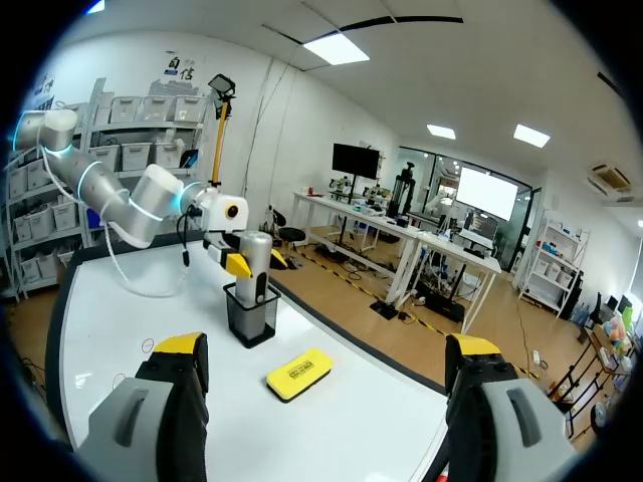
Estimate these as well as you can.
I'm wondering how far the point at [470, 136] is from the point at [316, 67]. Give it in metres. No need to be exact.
approx 3.31 metres

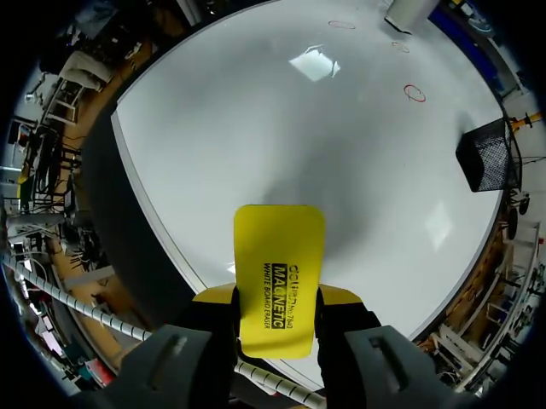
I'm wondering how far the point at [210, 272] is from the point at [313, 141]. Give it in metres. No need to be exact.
approx 0.16 metres

